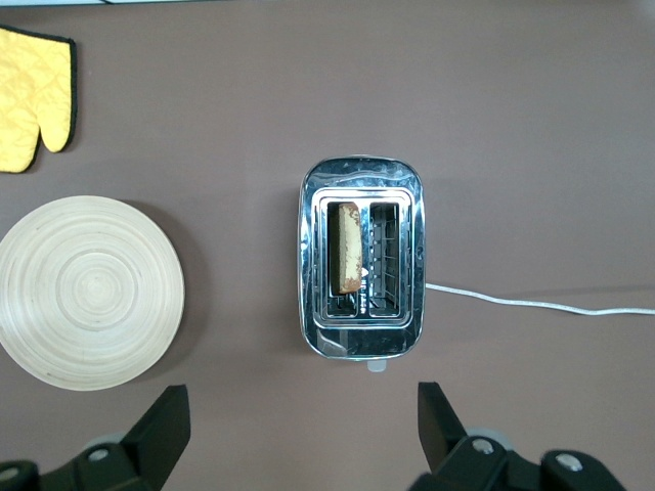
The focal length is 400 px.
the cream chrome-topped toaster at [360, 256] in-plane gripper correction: Right 1.9 inches, up 0.7 inches
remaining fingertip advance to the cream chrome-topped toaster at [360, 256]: 10.9 inches
